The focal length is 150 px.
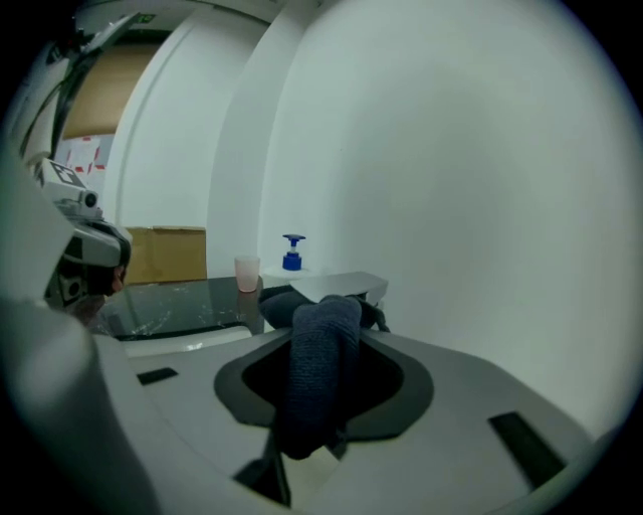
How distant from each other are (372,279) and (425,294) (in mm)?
80

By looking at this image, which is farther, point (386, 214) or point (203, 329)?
point (203, 329)

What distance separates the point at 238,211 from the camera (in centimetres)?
53.5

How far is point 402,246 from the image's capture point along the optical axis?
188 millimetres

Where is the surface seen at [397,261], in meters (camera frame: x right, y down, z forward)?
(0.100, 0.008, 0.195)

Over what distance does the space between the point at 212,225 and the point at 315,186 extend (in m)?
0.434

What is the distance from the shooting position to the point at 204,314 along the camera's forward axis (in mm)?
286

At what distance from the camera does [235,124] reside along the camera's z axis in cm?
43.4

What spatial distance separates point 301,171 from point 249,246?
384mm

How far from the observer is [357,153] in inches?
9.15

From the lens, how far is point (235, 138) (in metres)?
0.453

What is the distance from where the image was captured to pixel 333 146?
0.274 metres

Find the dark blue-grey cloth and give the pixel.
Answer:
(318, 371)

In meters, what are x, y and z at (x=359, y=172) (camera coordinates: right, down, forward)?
(0.059, -0.139, 0.233)

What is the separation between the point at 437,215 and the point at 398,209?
0.171ft

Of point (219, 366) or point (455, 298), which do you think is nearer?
point (219, 366)

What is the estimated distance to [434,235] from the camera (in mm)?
156

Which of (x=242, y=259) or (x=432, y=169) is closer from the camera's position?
(x=432, y=169)
